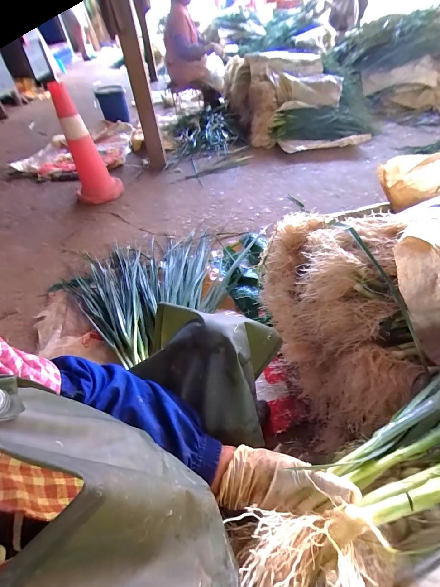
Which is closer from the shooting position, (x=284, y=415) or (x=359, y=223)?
(x=359, y=223)

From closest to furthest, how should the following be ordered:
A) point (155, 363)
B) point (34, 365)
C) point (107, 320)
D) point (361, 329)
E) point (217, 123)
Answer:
1. point (34, 365)
2. point (155, 363)
3. point (361, 329)
4. point (107, 320)
5. point (217, 123)

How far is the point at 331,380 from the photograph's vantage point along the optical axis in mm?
644

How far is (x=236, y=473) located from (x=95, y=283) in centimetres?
103.2

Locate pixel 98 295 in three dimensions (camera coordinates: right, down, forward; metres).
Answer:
(-0.470, 0.010, 1.125)

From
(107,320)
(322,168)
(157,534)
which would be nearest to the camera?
(157,534)

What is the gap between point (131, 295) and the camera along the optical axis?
3.689 feet

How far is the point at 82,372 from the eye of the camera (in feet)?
1.125

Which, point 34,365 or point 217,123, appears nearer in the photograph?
point 34,365

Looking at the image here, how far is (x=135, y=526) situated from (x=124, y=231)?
58.33 inches

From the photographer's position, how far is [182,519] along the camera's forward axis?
0.689ft

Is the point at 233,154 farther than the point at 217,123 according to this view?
No

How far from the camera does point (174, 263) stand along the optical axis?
126.4cm

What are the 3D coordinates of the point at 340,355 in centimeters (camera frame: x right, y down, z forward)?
(25.2, 13.0, 60.9)

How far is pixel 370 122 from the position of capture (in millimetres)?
2357

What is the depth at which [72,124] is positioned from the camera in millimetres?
1439

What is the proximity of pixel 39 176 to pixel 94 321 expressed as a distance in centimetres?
156.9

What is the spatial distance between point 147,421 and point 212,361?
0.353ft

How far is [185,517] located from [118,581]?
0.055m

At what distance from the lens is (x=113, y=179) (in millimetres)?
1775

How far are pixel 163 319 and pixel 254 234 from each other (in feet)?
2.911

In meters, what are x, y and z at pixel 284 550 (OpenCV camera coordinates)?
(0.061, 0.242, 0.274)

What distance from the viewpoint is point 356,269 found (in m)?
0.533
